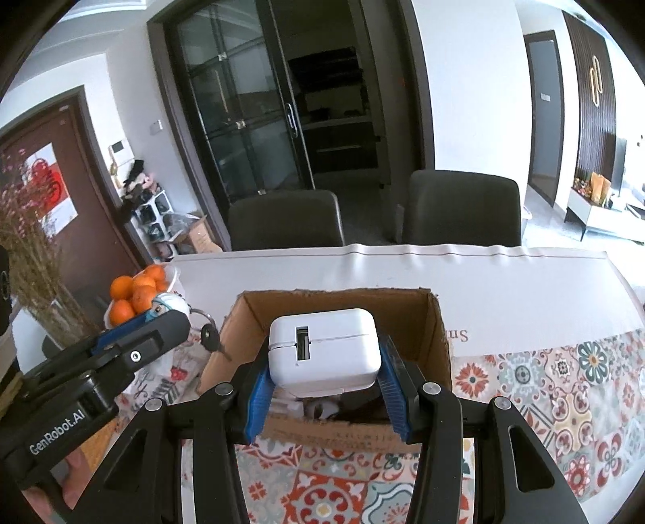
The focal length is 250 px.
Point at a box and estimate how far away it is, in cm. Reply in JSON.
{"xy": [408, 315], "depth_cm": 27.8}
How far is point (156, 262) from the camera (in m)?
1.790
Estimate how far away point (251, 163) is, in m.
1.459
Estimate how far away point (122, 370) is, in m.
0.073
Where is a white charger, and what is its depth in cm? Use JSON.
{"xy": [325, 353], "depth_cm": 8.8}
